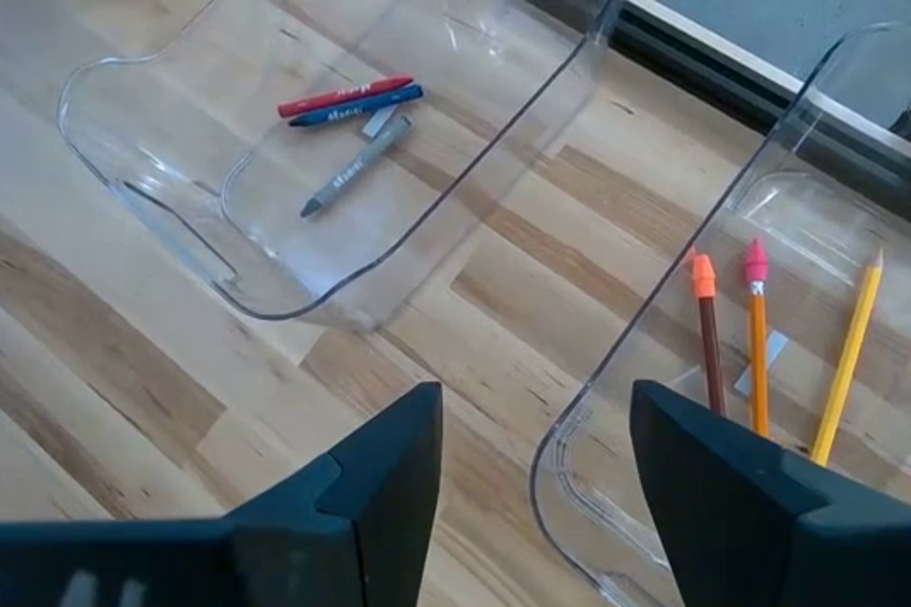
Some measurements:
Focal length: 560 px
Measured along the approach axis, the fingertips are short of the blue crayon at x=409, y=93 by 11.2in.
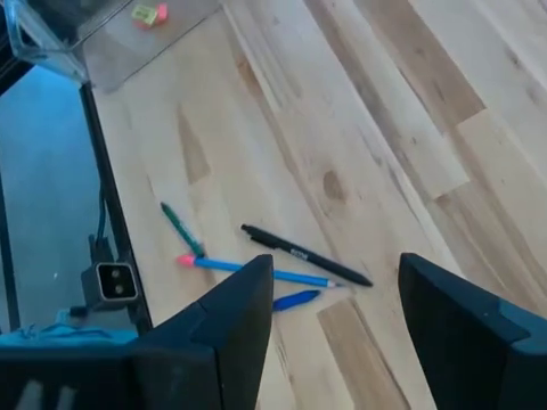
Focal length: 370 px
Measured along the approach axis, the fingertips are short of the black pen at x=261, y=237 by 9.6in.
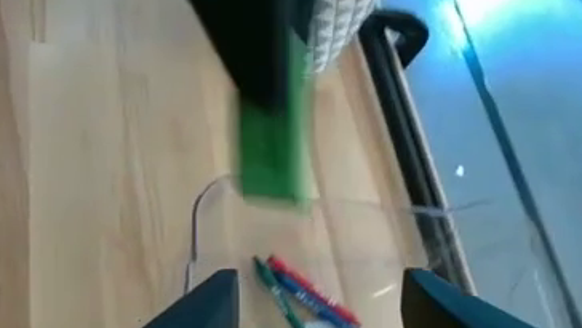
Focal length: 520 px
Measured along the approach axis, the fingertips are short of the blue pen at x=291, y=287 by 9.8in.
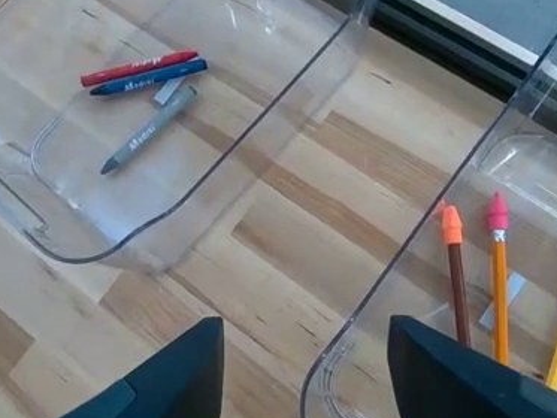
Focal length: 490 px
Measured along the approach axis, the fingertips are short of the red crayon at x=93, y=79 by 11.1in.
